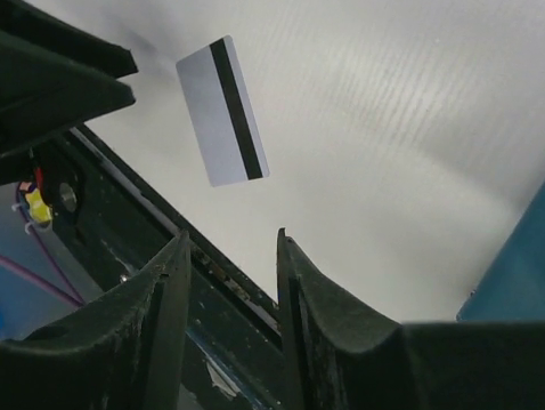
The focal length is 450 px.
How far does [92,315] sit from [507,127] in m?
0.167

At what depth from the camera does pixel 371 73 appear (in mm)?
207

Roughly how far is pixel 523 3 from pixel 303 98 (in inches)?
4.14

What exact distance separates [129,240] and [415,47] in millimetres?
292

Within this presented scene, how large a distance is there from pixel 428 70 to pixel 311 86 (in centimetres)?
6.0

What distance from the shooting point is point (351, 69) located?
0.212 m

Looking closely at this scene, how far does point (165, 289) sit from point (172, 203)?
0.238 metres

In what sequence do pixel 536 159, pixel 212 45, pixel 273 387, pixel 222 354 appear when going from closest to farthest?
pixel 536 159 < pixel 212 45 < pixel 273 387 < pixel 222 354

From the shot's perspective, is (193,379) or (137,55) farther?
(193,379)

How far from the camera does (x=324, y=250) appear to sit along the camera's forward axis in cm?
25.6

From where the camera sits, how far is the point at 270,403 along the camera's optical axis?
1.082 ft

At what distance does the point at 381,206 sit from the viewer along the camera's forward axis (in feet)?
0.737

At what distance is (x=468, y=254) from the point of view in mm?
205

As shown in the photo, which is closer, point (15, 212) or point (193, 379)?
point (193, 379)

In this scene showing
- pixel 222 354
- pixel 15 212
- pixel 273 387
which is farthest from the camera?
pixel 15 212

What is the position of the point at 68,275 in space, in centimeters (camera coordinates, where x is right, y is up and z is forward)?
(-23.1, -8.0, 50.0)

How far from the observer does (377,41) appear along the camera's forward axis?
0.657 feet

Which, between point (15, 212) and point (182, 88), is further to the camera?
point (15, 212)

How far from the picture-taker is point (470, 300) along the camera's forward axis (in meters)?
0.192

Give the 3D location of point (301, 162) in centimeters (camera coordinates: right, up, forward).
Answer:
(1.6, 2.3, 24.8)

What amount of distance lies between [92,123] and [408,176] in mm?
280

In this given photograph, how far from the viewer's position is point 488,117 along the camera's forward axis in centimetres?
18.2

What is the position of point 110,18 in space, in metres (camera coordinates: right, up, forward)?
(-0.120, 0.138, 0.319)
